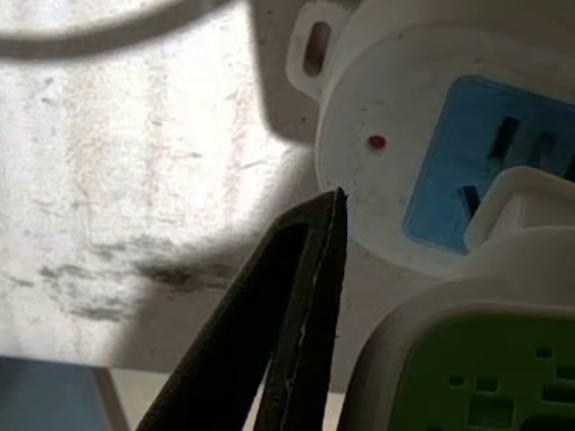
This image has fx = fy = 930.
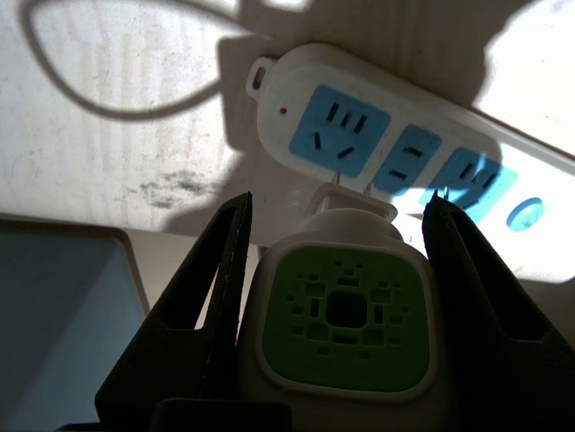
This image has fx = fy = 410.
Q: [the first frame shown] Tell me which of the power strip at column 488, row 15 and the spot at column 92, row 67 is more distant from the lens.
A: the spot at column 92, row 67
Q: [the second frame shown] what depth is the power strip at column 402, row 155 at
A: about 17.8 centimetres
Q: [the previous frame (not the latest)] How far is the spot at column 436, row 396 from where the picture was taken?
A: about 8.6 centimetres
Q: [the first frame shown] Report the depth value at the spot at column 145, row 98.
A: about 19.2 centimetres
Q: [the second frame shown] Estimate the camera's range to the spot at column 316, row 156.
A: about 18.3 centimetres
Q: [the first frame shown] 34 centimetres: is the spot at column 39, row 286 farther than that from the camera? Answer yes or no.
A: no
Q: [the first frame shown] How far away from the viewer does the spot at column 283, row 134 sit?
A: about 19.0 centimetres
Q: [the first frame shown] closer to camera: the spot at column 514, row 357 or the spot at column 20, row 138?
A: the spot at column 514, row 357
